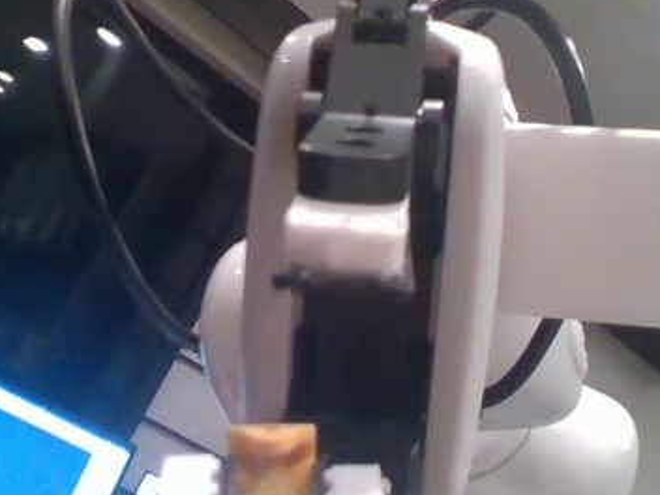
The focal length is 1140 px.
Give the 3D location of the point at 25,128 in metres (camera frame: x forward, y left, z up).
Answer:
(2.689, 0.721, 0.282)

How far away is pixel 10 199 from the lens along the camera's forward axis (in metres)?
2.687

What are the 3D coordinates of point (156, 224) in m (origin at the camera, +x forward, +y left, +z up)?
(2.995, 0.457, 0.062)

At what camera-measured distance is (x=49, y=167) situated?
2.725m

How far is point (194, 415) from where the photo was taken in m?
2.690

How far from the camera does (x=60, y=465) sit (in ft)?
6.333

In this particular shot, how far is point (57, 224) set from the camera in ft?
9.003

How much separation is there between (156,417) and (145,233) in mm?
551

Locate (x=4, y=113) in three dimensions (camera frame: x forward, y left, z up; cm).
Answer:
(266.3, 76.3, 31.4)

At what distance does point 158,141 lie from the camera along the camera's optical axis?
295.2 cm

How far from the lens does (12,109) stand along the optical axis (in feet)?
8.763

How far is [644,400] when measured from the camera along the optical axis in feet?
10.090

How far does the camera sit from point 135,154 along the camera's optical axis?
9.611ft
